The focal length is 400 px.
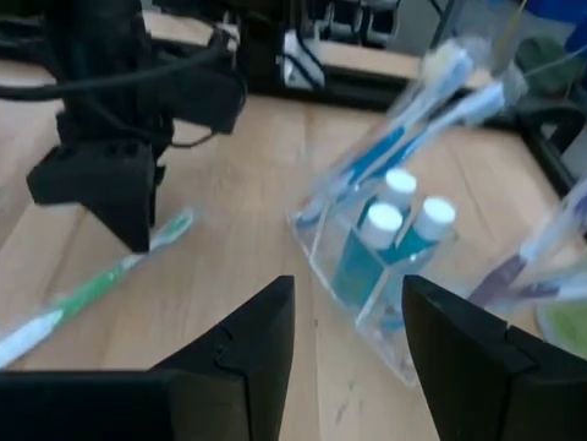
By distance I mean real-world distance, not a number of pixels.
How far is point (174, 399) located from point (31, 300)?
29.5cm

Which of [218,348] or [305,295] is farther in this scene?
[305,295]

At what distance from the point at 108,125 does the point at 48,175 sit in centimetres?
4.9

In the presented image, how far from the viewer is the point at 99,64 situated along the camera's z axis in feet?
0.751

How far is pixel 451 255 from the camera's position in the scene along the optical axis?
363 mm

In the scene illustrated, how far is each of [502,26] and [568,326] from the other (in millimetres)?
3392

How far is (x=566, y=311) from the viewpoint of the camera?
0.290 meters

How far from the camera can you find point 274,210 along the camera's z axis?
14.40 inches

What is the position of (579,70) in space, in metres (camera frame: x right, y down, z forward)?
(1.847, -0.969, 2.453)

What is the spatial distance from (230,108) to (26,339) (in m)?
0.199

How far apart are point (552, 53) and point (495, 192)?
2.787m

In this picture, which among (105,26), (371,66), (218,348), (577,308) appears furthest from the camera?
(371,66)

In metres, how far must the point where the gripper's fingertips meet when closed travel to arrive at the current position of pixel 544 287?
0.150

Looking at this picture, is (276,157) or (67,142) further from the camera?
(276,157)

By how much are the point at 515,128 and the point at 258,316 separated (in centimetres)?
56.2

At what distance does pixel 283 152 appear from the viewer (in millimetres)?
424

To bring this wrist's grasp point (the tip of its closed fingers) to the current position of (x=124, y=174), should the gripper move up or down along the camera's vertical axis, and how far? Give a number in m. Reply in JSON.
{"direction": "up", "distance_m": 0.045}

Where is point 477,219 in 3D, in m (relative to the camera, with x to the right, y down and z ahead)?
(0.191, -0.001, 0.400)

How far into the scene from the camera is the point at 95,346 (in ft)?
0.856

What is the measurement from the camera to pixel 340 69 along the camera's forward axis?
0.531m

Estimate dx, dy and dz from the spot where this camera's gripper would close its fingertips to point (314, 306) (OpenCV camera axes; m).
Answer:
(0.002, 0.048, 0.196)

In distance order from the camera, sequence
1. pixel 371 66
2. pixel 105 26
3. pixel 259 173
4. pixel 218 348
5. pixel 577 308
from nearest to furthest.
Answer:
pixel 218 348 → pixel 105 26 → pixel 577 308 → pixel 259 173 → pixel 371 66

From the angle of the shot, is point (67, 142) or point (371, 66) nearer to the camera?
point (67, 142)

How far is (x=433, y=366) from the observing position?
0.083 m

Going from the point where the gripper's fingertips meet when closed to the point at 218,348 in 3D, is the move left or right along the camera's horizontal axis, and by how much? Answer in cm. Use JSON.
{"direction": "left", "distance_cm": 2.8}

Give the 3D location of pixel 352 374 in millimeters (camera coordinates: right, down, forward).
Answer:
(42, 107, 273)

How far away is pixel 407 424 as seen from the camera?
0.255 m
